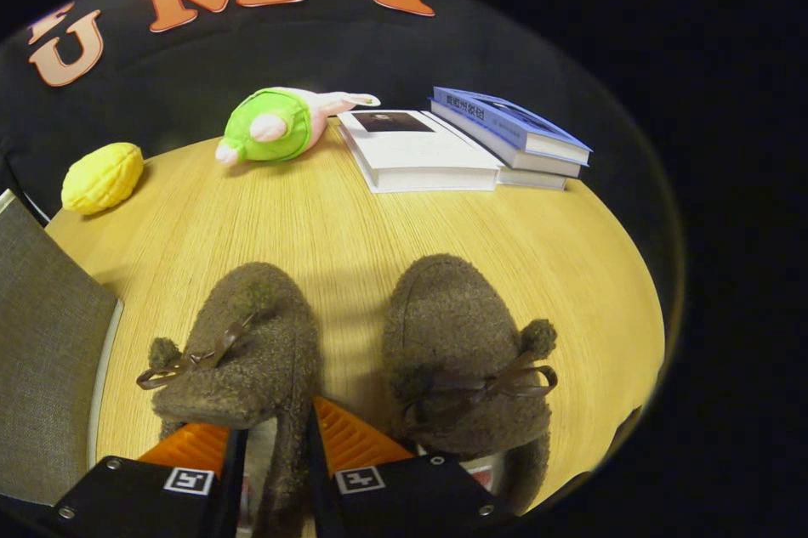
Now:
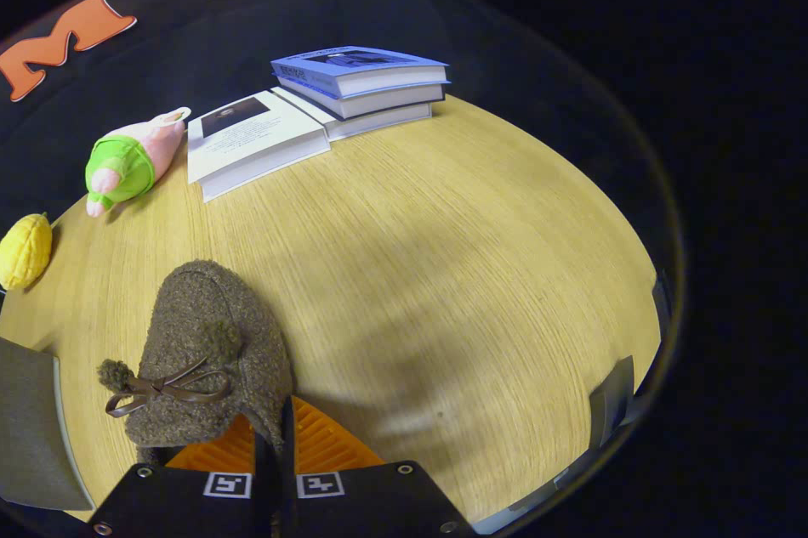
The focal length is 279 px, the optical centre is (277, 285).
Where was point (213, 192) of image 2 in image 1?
[385, 186]
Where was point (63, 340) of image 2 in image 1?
[135, 283]
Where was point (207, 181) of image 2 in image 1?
[384, 174]
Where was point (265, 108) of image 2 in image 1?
[428, 128]
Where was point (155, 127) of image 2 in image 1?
[336, 101]
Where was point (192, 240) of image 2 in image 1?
[363, 224]
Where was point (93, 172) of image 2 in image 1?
[254, 115]
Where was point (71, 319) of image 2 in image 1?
[158, 263]
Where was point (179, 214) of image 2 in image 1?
[339, 194]
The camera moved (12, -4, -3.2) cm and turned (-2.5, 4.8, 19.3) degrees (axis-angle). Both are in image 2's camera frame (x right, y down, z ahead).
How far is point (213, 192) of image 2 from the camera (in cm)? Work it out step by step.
Match in image 1: (385, 186)
Lens distortion: too large to triangulate
Depth ≈ 30.0 cm
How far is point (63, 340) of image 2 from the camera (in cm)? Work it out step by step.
Match in image 1: (135, 283)
Lens distortion: too large to triangulate
Depth ≈ 29.2 cm
